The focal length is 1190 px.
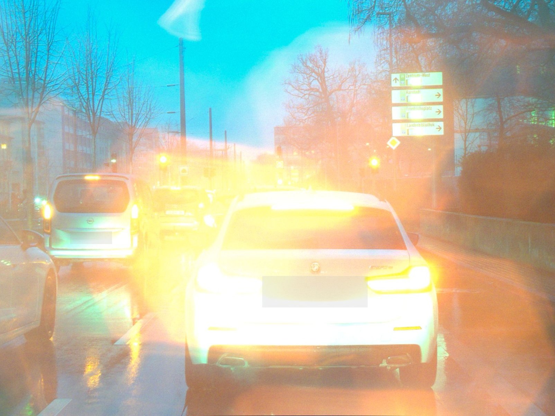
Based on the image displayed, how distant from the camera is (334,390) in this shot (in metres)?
7.84

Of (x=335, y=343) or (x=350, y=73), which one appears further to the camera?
(x=350, y=73)

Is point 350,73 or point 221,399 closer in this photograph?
point 221,399

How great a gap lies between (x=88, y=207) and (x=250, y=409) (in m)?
13.2

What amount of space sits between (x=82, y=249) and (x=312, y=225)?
13217 mm

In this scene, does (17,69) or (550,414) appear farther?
(17,69)

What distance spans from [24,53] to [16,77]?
927 millimetres

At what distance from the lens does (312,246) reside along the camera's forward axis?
310 inches

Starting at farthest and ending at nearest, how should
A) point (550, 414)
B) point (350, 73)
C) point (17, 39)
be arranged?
1. point (350, 73)
2. point (17, 39)
3. point (550, 414)

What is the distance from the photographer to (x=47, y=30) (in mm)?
28635

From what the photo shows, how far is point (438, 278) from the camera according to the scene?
7.84 m

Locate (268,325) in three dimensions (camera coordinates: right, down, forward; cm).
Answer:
(-6, 77, 786)

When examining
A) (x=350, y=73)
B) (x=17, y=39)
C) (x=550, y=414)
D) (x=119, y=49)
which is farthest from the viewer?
(x=350, y=73)

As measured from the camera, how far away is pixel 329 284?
787cm

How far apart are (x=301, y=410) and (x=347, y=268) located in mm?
974

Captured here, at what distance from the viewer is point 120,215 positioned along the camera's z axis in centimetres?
2056

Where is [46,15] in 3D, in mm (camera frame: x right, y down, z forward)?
(-5538, -4591, 28616)

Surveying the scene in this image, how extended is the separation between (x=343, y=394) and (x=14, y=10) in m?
23.1

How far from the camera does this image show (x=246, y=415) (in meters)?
7.78

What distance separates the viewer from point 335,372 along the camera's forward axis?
7843 millimetres

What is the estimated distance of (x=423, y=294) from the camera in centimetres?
786

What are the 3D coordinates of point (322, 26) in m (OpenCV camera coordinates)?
(1.53, -6.18, 40.66)

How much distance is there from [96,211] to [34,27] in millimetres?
10159
